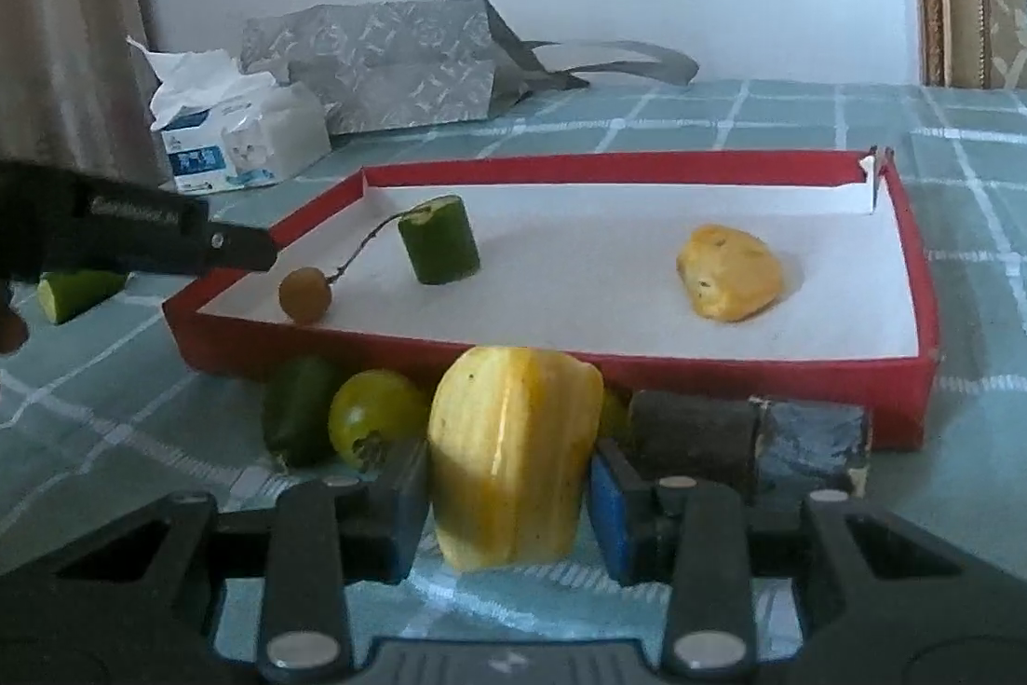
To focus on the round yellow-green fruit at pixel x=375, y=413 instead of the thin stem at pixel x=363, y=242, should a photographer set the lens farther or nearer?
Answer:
Nearer.
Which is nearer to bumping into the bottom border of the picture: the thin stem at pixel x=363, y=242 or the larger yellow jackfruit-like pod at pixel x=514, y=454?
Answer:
The larger yellow jackfruit-like pod.
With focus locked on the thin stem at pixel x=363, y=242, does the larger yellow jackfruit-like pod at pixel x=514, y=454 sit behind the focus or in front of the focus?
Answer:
In front of the focus.
